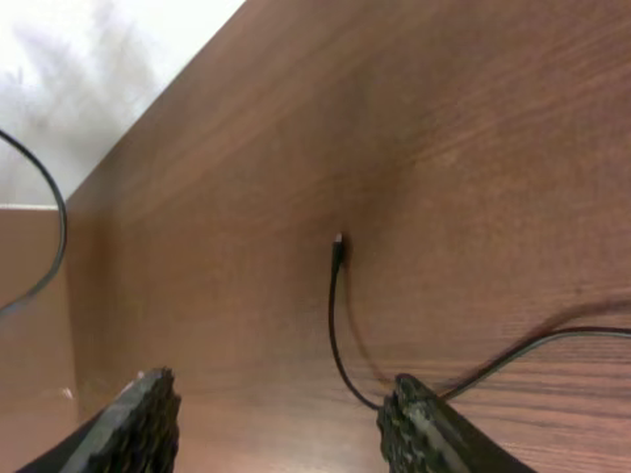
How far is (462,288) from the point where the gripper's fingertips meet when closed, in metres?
0.22

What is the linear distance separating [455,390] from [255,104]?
1.066 ft

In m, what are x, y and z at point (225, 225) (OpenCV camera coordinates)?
(-0.104, -0.013, 0.484)

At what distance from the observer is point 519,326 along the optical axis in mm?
264

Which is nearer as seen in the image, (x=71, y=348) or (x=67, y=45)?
(x=67, y=45)

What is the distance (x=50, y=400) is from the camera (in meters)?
0.85

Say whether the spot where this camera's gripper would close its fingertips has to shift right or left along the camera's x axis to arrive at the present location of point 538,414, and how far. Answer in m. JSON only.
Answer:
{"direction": "right", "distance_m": 0.137}

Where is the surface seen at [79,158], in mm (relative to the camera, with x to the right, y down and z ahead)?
(-428, -142, 741)

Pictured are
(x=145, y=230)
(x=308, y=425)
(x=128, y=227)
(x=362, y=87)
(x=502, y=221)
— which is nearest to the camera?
(x=502, y=221)

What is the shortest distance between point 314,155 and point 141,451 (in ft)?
1.08

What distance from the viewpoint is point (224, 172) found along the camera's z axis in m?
0.49

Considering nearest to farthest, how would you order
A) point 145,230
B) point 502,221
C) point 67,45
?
point 502,221 → point 67,45 → point 145,230

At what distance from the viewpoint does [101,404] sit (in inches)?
30.64

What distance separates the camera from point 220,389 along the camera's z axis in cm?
49.3

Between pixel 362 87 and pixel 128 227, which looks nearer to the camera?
pixel 362 87

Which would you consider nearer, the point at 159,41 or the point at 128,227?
the point at 159,41

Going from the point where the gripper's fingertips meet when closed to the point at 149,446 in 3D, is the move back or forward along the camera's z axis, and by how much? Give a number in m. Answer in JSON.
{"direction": "back", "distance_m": 0.017}

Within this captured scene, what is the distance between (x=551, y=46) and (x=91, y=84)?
0.53 m

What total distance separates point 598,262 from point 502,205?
0.06 meters

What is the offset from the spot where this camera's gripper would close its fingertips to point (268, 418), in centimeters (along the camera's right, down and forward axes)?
(-4.1, 15.0, 33.6)

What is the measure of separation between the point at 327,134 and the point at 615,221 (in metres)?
0.22

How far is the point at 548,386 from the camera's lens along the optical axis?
0.831 feet

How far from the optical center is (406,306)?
0.32 m

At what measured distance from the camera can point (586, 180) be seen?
0.24 m

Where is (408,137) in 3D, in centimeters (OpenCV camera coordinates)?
(6.7, -7.3, 31.7)

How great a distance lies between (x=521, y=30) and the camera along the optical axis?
0.862 feet

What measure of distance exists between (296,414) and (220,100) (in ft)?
1.15
